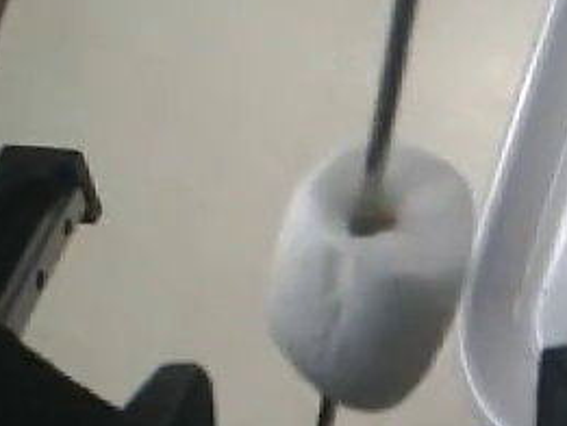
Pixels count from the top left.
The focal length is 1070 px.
**Report the point-to-point distance between the spot at (231, 314) and the spot at (196, 96). [m] Digits only.**
0.095

**Which is farther out, the spot at (240, 211) or the spot at (1, 81)?**
spot at (1, 81)

**the camera and the spot at (231, 151) less than 0.2 m apart? Return a boolean.**
false

**Give the depth of the spot at (231, 314) relative to the camera. [m] Digits only.**
0.383

**depth from camera for the spot at (79, 285)
[m] Digits only.**
0.509

**Distance of the spot at (196, 96) from the lens? [m] Digits only.**
0.428

